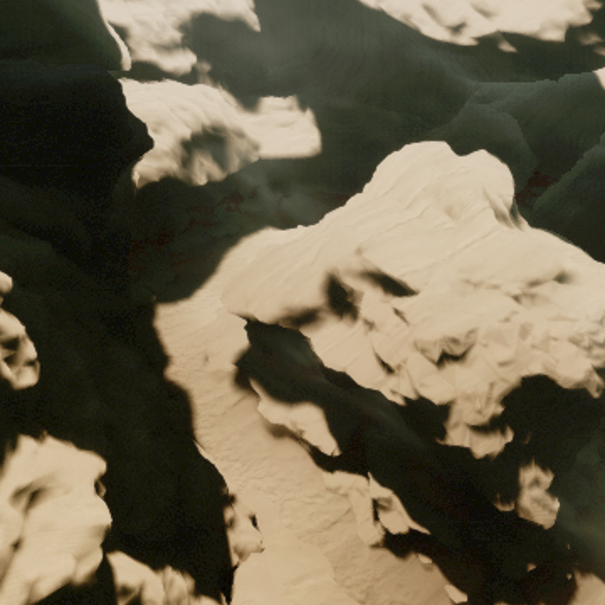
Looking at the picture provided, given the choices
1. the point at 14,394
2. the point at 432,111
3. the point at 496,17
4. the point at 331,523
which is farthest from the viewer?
the point at 432,111

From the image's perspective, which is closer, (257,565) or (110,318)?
(257,565)

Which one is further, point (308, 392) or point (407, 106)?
point (407, 106)

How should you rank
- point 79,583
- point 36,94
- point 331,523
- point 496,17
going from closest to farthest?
point 79,583 < point 331,523 < point 36,94 < point 496,17

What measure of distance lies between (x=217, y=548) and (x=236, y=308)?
11457 millimetres

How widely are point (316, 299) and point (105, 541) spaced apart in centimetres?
1435

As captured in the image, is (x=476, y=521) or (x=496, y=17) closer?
(x=476, y=521)

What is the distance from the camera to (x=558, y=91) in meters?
57.8

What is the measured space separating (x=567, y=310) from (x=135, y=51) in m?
30.3

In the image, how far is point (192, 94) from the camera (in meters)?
35.5

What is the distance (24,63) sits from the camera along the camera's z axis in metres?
20.1

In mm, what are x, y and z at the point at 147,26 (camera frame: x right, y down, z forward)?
(-10404, -18003, 37125)

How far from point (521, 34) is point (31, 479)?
32992 mm

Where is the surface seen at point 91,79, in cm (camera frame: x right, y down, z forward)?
(-761, -784, 1981)

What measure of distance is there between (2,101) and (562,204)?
36166mm

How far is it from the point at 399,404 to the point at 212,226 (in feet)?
65.5

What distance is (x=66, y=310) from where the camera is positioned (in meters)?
14.4

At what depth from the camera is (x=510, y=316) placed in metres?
20.4

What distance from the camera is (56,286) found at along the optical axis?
48.0 ft

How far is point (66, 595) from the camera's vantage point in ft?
26.9

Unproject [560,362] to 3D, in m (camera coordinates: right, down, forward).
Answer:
(9.14, 2.24, 19.57)

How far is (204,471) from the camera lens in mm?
14246

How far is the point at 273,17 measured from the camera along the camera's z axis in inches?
1837
